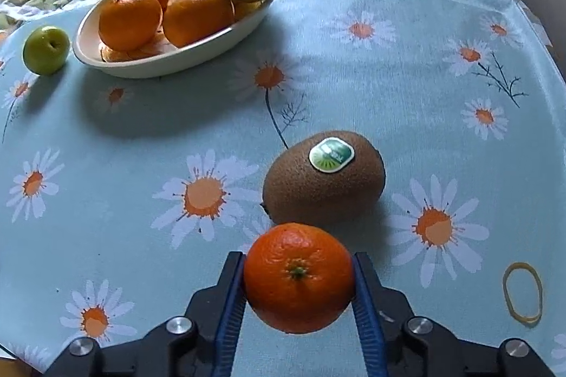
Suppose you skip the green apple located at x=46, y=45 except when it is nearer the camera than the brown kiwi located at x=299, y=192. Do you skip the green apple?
yes

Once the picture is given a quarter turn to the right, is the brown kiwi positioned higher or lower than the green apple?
lower

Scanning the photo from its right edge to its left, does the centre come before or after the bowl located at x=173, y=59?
before

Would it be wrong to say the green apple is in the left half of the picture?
no

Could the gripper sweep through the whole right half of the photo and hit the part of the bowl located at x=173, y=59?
no

